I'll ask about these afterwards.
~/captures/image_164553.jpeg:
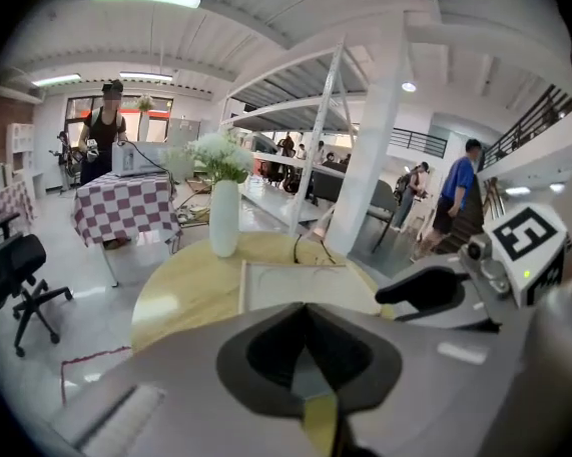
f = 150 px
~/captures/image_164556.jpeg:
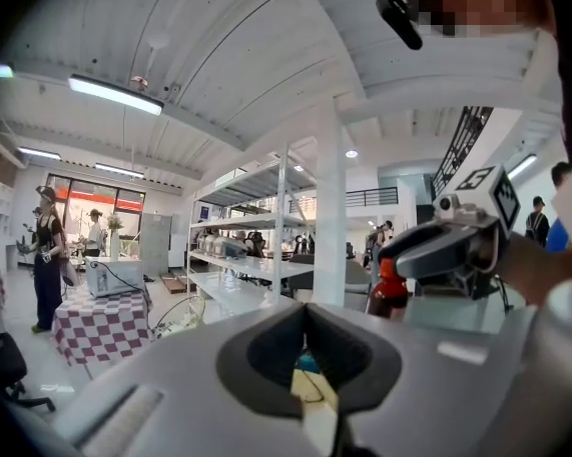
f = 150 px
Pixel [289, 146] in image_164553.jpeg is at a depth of 2.308 meters.
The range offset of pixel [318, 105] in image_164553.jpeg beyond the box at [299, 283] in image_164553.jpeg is 0.511 meters.
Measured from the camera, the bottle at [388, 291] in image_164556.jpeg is 0.134 meters away.
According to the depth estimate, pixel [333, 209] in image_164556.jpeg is 1.222 meters from the camera.
